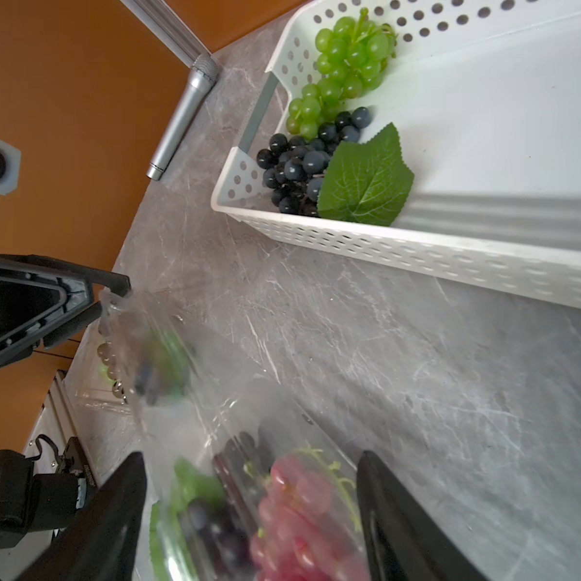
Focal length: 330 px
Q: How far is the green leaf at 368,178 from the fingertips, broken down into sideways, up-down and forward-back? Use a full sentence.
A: The displacement from the fingertips to the green leaf at 368,178 in the end-effector frame is 8.3 cm right, 4.6 cm up and 17.9 cm forward.
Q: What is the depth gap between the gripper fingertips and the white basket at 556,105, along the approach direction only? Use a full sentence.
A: Projected onto the approach axis, the distance from the fingertips to the white basket at 556,105 comes to 18.2 cm.
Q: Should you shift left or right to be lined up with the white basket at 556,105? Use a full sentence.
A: From the hand's current position, the white basket at 556,105 is to the right.
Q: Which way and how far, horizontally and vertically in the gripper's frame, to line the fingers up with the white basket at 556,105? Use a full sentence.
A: In the tool frame, pointing the fingers straight at the white basket at 556,105 calls for a shift of 20.2 cm right and 9.0 cm up.
